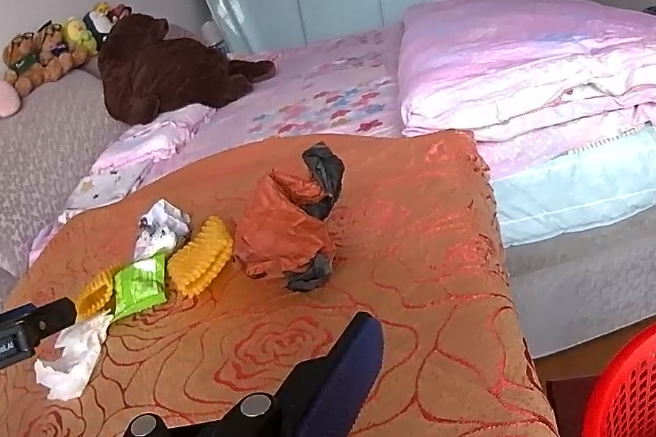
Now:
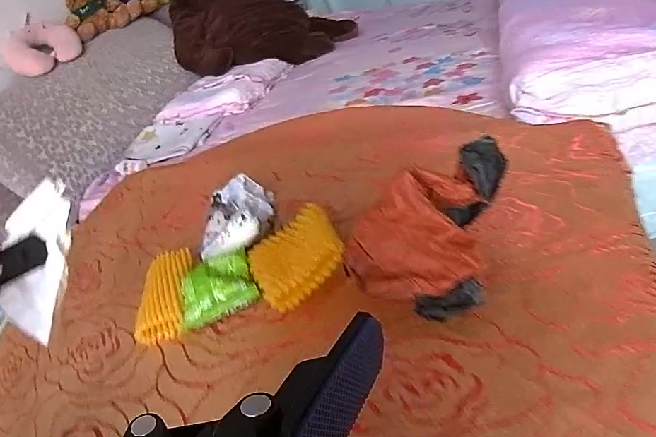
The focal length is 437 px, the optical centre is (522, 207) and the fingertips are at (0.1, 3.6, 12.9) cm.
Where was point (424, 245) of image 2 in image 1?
[284, 231]
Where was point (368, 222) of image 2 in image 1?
[246, 219]
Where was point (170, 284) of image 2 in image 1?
[105, 291]
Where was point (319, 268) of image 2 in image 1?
[216, 260]
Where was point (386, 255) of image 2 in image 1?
[260, 244]
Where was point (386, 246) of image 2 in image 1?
[260, 236]
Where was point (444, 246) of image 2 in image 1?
[298, 230]
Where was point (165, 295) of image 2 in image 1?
[104, 299]
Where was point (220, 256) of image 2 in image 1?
[144, 263]
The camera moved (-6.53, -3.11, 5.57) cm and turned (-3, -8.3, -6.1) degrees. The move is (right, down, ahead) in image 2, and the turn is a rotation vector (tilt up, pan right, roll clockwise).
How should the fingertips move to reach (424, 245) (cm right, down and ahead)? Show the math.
Match in image 1: (284, 231)
Lens distortion: too large to triangulate
Depth ≈ 21.1 cm
Right of the camera = (x − centre x) × depth / focal length = (424 − 522) × 21.1 / 437 = -4.7 cm
Down from the camera = (y − centre y) × depth / focal length = (245 − 207) × 21.1 / 437 = 1.8 cm
From the fingertips = (right, down, depth) − fingertips = (-4.7, 1.8, 21.1) − (0.1, 3.6, 12.9) = (-4.8, -1.8, 8.2) cm
If I closed now, would that point be between the fingertips? no
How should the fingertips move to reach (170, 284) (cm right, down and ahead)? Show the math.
Match in image 1: (105, 291)
Lens distortion: too large to triangulate
Depth ≈ 21.7 cm
Right of the camera ≈ -23.6 cm
Down from the camera ≈ 5.1 cm
From the fingertips = (right, down, depth) − fingertips = (-23.6, 5.1, 21.7) − (0.1, 3.6, 12.9) = (-23.7, 1.5, 8.8) cm
If I closed now, would that point be between the fingertips? no
